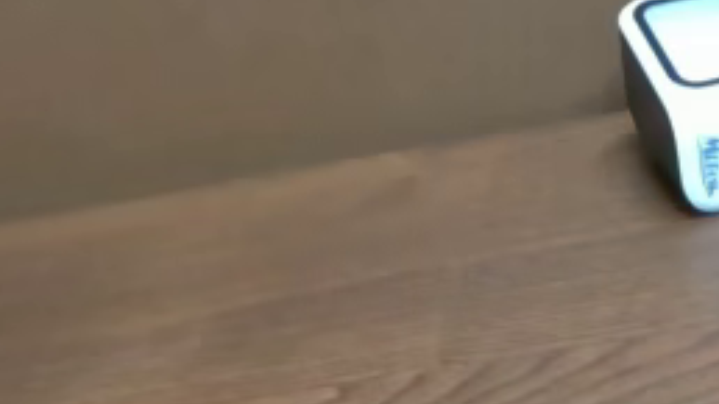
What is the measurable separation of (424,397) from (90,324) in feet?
0.711

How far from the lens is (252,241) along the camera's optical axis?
1.838 ft

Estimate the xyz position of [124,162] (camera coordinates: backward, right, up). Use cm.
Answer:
(-70.3, -17.3, 2.8)

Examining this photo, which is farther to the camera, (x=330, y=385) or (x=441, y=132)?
(x=441, y=132)

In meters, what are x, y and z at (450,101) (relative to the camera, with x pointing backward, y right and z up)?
(-0.641, 0.065, 0.070)

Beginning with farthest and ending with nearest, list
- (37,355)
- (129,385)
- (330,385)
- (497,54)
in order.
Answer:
1. (497,54)
2. (37,355)
3. (129,385)
4. (330,385)

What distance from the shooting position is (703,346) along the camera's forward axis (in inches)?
14.61

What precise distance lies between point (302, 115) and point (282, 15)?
7.3 centimetres

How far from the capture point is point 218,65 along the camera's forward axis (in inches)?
25.73

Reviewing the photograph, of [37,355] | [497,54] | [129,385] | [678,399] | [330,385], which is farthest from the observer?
[497,54]

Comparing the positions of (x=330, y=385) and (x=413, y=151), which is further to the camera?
(x=413, y=151)

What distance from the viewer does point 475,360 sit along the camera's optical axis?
40.1cm

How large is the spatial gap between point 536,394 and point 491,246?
0.131m

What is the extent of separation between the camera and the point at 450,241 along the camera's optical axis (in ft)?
1.650

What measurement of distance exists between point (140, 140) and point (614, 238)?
0.377 metres

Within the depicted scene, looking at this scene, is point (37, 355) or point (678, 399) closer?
point (678, 399)

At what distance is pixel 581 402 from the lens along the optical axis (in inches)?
14.12

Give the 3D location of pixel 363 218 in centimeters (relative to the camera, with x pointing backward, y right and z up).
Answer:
(-55.3, 0.4, -1.0)

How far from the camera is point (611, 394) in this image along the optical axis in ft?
1.178

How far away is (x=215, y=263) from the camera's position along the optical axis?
21.44 inches

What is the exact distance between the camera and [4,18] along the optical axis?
26.06 inches

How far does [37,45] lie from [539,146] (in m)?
0.358

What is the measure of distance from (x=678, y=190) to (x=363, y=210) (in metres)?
0.194
